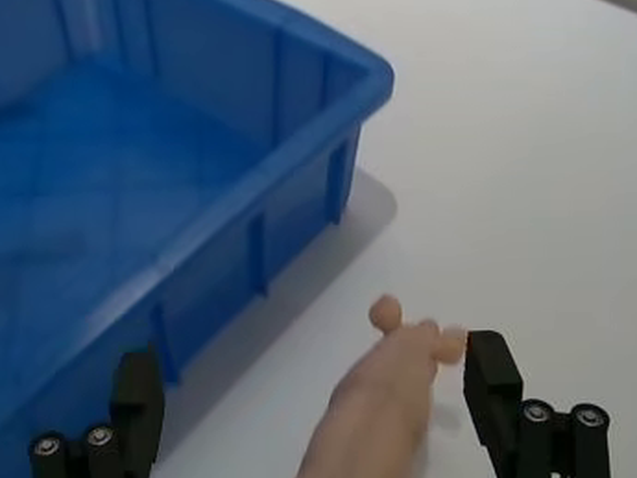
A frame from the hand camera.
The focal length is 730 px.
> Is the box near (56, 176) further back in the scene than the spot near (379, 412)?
Yes
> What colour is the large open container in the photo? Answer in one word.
Blue
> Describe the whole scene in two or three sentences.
A large open plastic container stands on a pale, smooth surface. Beside it lies a tan object with small rounded knobs at one end. The two fingers of a gripper reach in from the bottom of the view, one on each side of the tan object.
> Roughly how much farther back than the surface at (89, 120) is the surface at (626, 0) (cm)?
10.2 centimetres
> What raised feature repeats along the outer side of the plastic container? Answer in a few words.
Upright ribs
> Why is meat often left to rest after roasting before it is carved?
Resting helps the meat hold on to its juices when it is cut.
